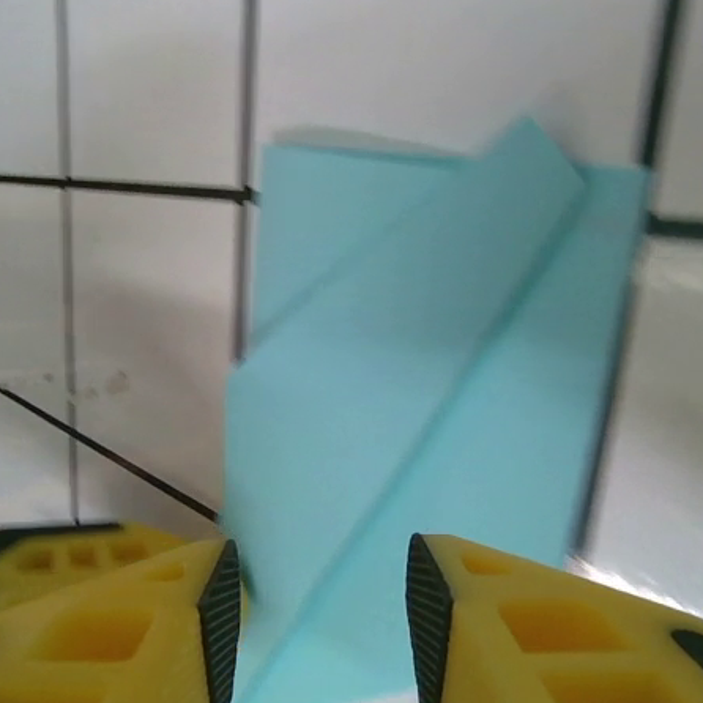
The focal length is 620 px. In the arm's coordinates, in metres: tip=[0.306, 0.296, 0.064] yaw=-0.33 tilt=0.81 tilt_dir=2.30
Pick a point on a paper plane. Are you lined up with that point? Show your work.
Paper plane: at (437, 364)
Where the gripper would land if lowered vertically: (489, 479)
Gap right in the picture ~ -0.011 m
Gap up in the picture ~ 0.024 m
Picture right, in the arm's axes = (cos(yaw), sin(yaw)) = (cos(-0.33), sin(-0.33)) = (0.946, -0.324)
Picture up, in the arm's axes = (-sin(yaw), cos(yaw)) = (0.324, 0.946)
Move = gap right * picture right + gap up * picture up = -0.011 * (0.946, -0.324) + 0.024 * (0.324, 0.946) = (-0.003, 0.026) m
Target = tip + move = (0.306, 0.296) + (-0.003, 0.026) = (0.303, 0.322) m
Length of the move = sqrt((-0.003)**2 + 0.026**2) = 0.026 m
Lined up (within 0.02 m)? 0.026 >= 0.02, so no
